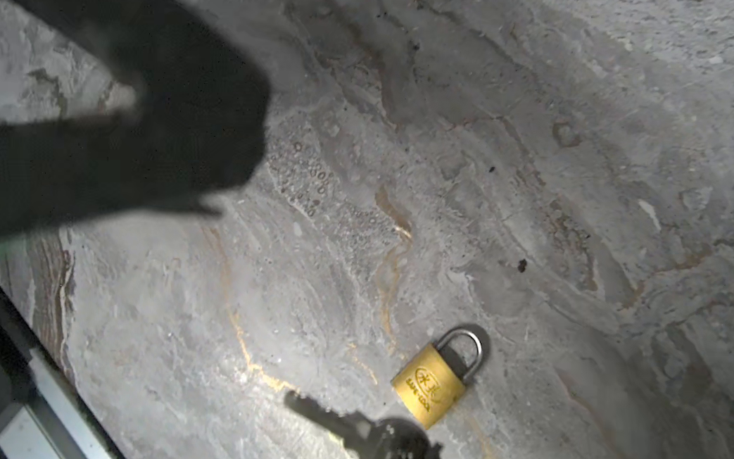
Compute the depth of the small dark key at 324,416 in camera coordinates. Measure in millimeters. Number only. 222
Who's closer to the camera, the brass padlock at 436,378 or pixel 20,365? brass padlock at 436,378
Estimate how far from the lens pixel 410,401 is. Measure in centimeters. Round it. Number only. 20
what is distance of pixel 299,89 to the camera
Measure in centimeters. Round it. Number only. 26
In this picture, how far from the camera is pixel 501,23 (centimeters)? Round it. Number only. 24
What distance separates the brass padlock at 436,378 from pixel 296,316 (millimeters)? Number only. 74
